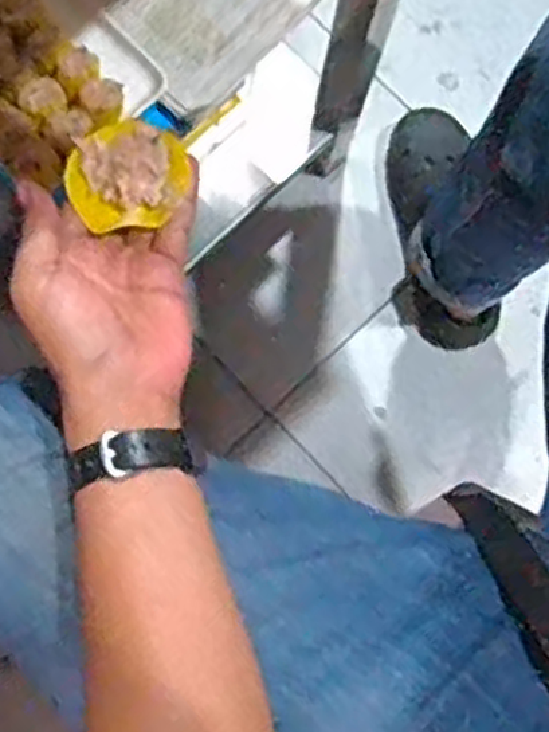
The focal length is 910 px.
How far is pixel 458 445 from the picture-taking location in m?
1.079

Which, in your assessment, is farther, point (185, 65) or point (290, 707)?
point (185, 65)

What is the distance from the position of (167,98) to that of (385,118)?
50.7cm

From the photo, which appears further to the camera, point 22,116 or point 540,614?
point 22,116

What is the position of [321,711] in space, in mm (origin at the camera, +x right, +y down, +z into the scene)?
(21, 163, 435)

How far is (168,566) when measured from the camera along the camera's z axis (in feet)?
1.408

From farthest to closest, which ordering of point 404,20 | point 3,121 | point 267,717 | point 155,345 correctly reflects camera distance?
point 404,20, point 3,121, point 155,345, point 267,717

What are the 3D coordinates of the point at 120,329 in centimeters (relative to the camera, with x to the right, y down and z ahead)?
(-8.0, -1.9, 46.0)

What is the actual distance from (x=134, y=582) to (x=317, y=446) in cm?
65.9

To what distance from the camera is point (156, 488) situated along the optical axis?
1.445ft

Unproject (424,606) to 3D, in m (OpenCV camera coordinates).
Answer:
(0.075, 0.122, 0.471)

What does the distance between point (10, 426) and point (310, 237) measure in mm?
667

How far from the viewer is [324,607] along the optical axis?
46.7cm

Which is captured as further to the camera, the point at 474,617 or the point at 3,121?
the point at 3,121

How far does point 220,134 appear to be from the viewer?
104.0 cm

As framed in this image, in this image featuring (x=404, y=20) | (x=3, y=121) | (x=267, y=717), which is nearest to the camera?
(x=267, y=717)

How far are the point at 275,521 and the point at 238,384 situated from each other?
57.0cm

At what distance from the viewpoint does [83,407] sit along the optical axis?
448 millimetres

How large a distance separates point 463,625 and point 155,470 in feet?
0.570

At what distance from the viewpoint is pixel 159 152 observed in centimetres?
50.3

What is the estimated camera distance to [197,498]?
0.454m

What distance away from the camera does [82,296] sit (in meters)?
0.453
